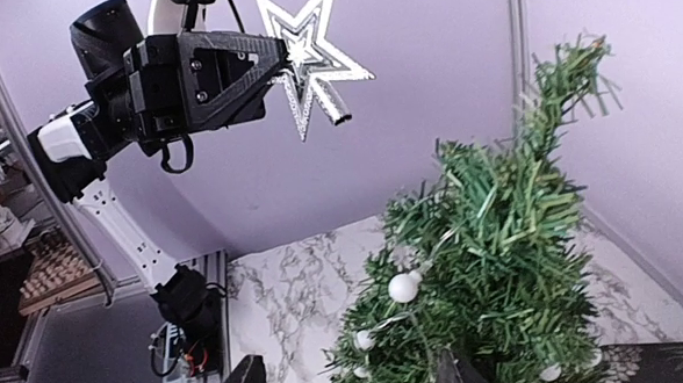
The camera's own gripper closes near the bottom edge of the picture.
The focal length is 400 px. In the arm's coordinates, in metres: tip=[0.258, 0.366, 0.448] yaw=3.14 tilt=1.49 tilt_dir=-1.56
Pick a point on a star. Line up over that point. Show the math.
Star: pixel (320, 65)
Going straight down, the gripper lands: below the image
Gap right in the image ≈ -0.008 m
Gap up in the image ≈ 0.154 m
Image right, in the arm's axes = (cos(yaw), sin(yaw)) = (cos(3.14), sin(3.14)) = (-1.000, 0.002)
Image up, in the arm's axes = (-sin(yaw), cos(yaw)) = (-0.002, -1.000)
Move = gap right × image right + gap up × image up = -0.008 × (-1.000, 0.002) + 0.154 × (-0.002, -1.000) = (0.008, -0.154) m
Target = tip + move = (0.258, 0.366) + (0.008, -0.154) = (0.266, 0.212) m
Distance to move = √(0.008² + (-0.154)²) = 0.154 m
Lined up already (within 0.02 m)? 0.154 ≥ 0.02, so no
